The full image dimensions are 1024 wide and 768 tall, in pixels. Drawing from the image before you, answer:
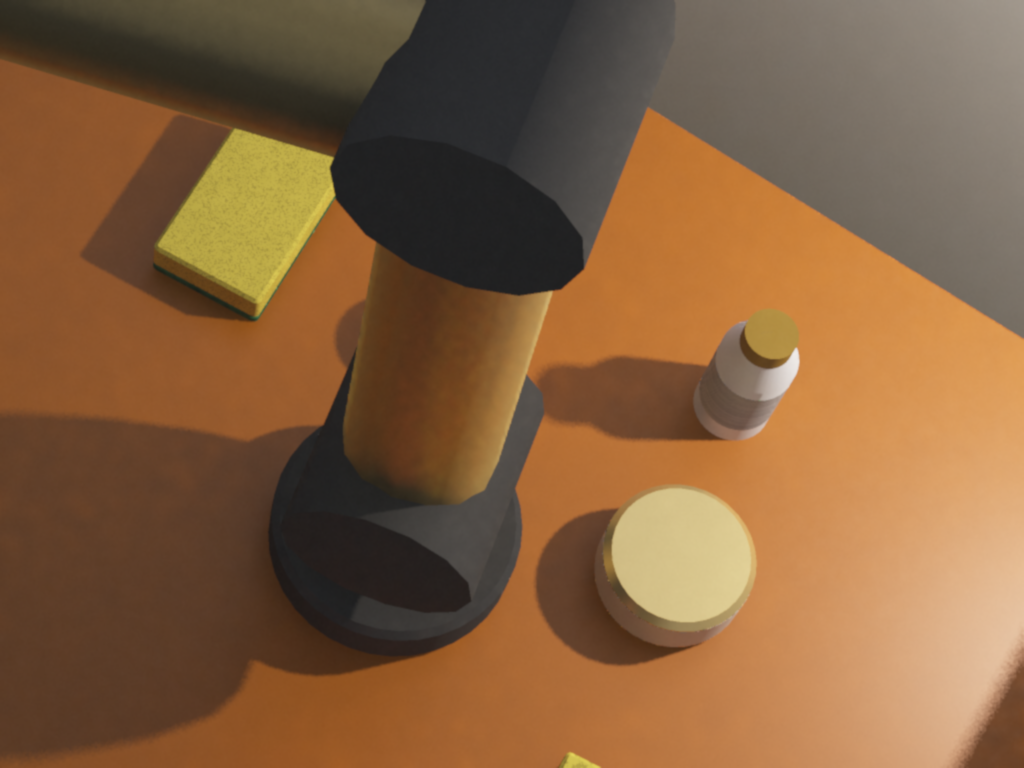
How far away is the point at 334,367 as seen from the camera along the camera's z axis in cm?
150.4

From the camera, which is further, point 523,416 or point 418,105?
point 523,416

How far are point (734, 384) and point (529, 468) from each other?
0.412ft

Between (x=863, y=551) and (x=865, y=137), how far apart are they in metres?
0.49

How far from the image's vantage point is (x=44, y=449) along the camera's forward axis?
145.8 cm

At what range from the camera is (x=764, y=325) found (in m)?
1.45

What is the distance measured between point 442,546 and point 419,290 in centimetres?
23.0

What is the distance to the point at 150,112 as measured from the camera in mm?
1551

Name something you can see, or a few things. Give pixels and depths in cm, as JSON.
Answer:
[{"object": "bottle", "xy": [748, 375], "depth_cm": 145.6}]

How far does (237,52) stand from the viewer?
3.362 feet

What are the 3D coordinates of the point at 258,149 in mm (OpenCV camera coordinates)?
(-144, -133, 1521)

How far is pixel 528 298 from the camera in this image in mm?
1121

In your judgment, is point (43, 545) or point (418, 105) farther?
point (43, 545)

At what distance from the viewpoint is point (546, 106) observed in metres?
0.98

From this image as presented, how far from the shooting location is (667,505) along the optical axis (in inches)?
57.57

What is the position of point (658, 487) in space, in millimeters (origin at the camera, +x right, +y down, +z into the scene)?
(80, 57, 1469)

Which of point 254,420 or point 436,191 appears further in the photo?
point 254,420

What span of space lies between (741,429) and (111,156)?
39.2 centimetres
